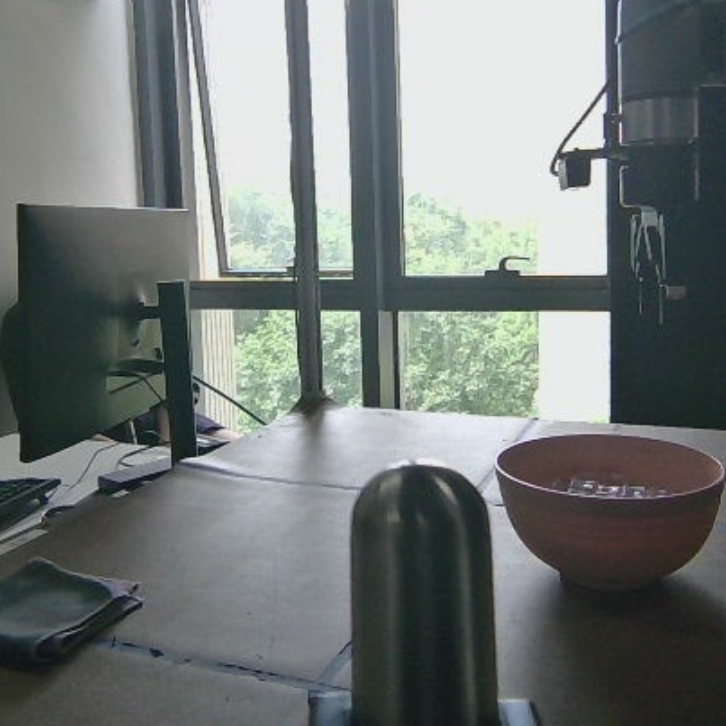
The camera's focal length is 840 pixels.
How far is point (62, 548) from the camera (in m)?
0.85
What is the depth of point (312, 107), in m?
1.48
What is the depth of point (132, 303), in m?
1.30
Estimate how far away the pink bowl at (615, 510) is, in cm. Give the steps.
True size ≈ 16.7 cm
Edges: (507, 511), (716, 511)
Apparent size = 716 − 507 = 209 px
Depth = focal length × true size ÷ apparent size = 840 × 16.7 ÷ 209 = 67.1 cm
